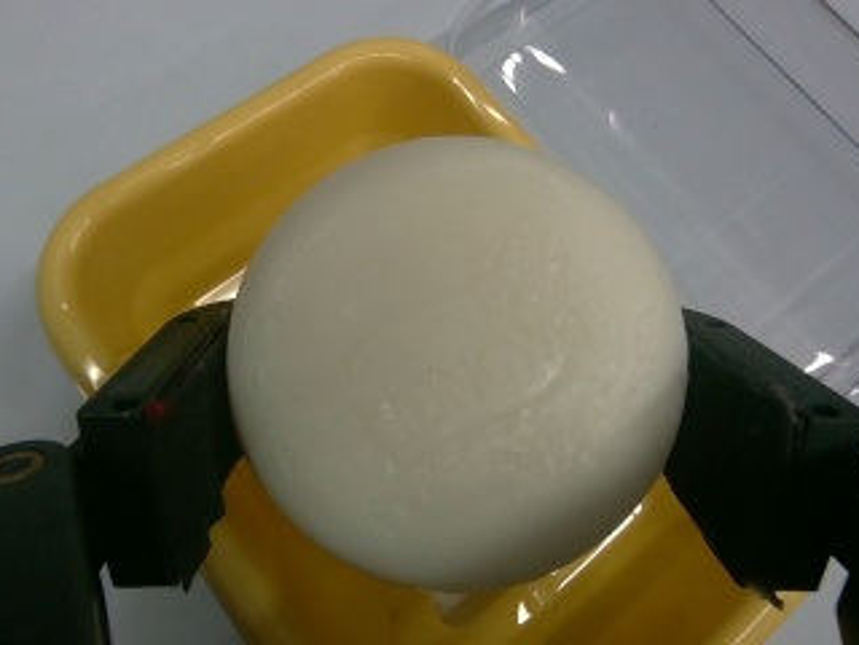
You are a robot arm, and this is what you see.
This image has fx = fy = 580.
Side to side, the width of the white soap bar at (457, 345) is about 59 millimeters.
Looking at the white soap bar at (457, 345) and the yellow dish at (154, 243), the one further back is the yellow dish.
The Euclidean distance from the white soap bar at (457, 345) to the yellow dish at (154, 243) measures 70 millimeters.
